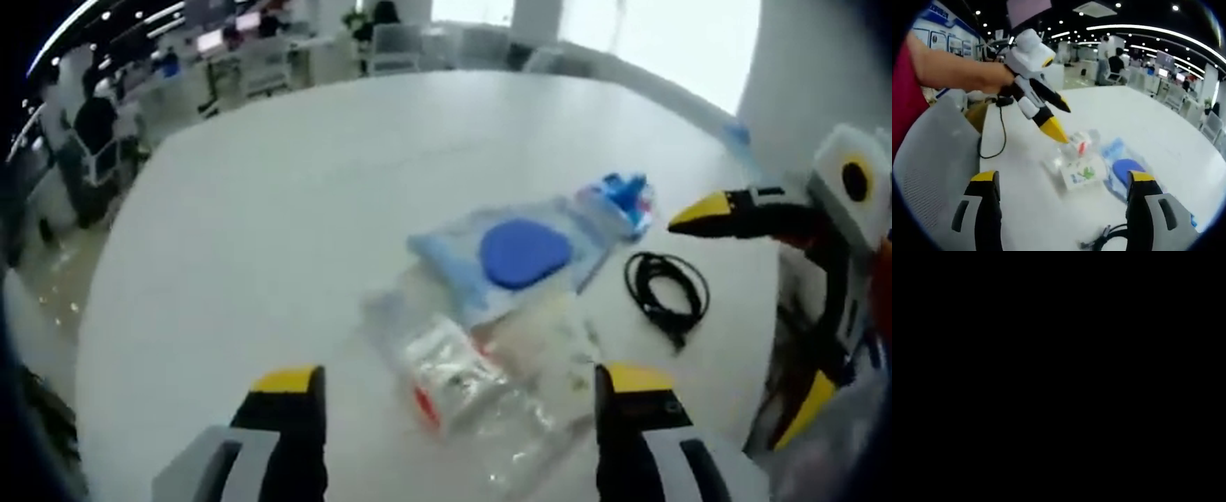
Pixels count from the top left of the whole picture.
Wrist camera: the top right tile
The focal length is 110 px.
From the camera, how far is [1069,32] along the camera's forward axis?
4.155 m

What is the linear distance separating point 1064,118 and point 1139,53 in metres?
3.478

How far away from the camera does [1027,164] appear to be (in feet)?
0.866

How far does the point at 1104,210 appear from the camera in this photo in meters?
0.165

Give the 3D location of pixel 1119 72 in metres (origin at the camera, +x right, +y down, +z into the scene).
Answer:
(1.524, -1.324, 2.376)

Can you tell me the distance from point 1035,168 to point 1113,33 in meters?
5.786

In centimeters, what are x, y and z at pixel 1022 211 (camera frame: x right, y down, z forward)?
(-7.1, 16.5, 16.5)

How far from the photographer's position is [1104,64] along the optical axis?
2.889 meters

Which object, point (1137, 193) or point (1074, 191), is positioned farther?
point (1074, 191)

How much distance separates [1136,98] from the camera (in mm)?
694

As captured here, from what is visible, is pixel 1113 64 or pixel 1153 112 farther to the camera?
pixel 1113 64

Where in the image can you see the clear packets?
(1077, 159)

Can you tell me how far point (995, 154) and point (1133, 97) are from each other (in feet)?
2.893

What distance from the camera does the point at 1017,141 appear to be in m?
0.330

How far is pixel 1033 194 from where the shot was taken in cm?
20.1

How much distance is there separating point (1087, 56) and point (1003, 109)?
5313 millimetres

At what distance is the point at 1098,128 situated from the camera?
38.6 centimetres

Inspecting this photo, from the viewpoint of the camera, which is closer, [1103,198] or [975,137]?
[1103,198]
